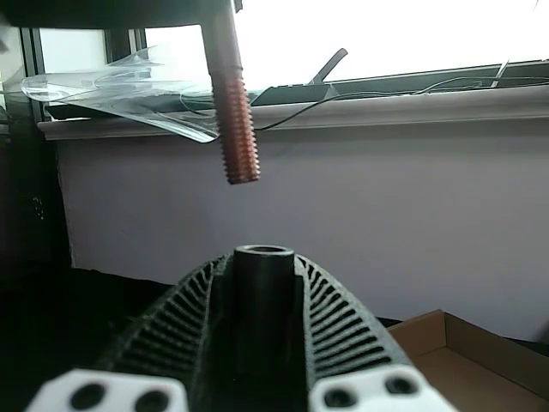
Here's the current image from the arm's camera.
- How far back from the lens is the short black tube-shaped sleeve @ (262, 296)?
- Roughly 12.0 cm.
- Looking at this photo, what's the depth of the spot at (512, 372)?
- Roughly 35.8 cm.
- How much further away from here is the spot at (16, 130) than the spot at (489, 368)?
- Roughly 23.7 cm.
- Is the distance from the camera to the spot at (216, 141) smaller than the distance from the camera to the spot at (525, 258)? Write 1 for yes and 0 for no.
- 0
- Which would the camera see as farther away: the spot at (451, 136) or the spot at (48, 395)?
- The spot at (451, 136).
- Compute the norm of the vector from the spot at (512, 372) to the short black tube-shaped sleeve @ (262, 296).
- Roughly 35.2 cm.
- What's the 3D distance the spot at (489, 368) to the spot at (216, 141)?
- Roughly 41.7 cm.
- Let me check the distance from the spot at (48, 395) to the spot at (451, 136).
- Roughly 44.3 cm.
